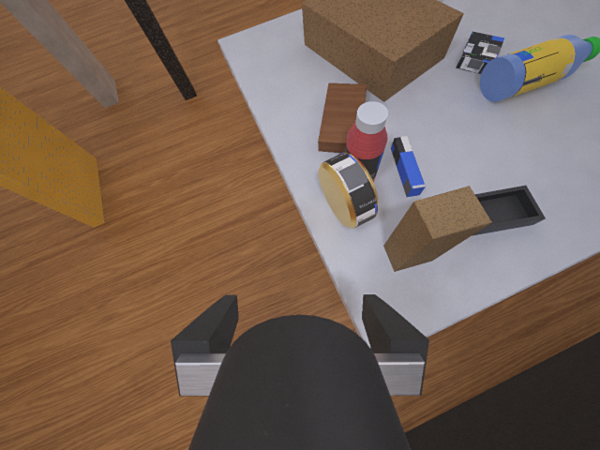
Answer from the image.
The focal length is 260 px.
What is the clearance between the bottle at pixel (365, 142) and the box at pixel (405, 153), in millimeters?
approximately 31 millimeters
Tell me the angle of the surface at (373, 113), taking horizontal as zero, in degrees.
approximately 0 deg
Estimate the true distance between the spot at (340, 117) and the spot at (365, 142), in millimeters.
approximately 122 millimeters
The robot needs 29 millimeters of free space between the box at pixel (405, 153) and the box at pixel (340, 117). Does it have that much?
yes
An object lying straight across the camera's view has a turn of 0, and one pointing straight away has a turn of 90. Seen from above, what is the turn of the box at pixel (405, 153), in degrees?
approximately 83 deg
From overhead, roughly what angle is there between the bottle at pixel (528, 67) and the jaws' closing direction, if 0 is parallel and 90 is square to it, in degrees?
approximately 19 deg
